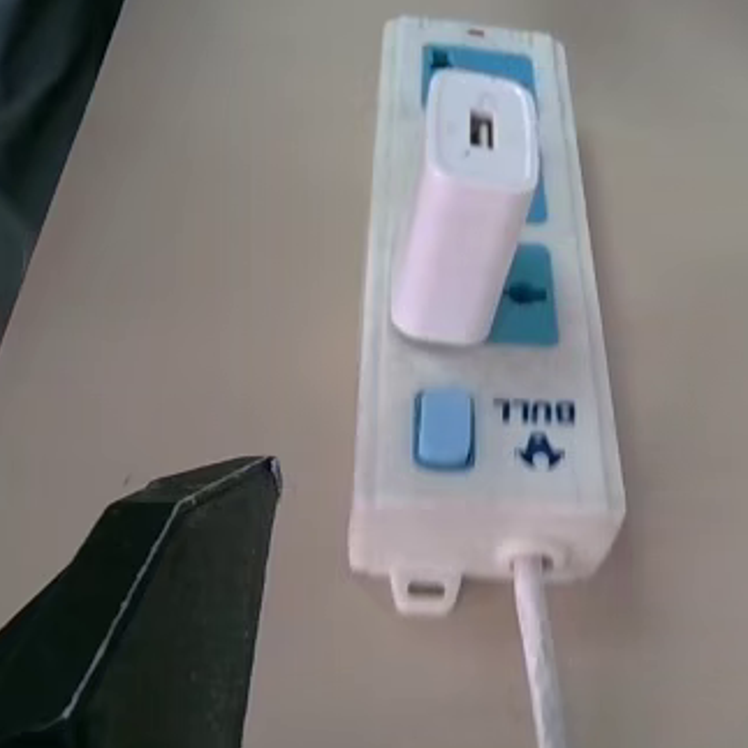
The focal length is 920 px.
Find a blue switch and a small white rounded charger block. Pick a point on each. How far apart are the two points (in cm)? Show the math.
Blue switch: pixel (443, 408), depth: about 18.5 cm
Small white rounded charger block: pixel (480, 177), depth: about 16.9 cm
Gap across the image: about 4.4 cm
Depth gap = 18.5 - 16.9 = 1.6 cm
Straight-line distance = sqrt(gap across the image^2 + depth gap^2) = sqrt(4.4^2 + 1.6^2) = 4.7 cm
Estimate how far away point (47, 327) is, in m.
0.231
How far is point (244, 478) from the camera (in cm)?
9.3
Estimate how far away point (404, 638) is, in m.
0.203
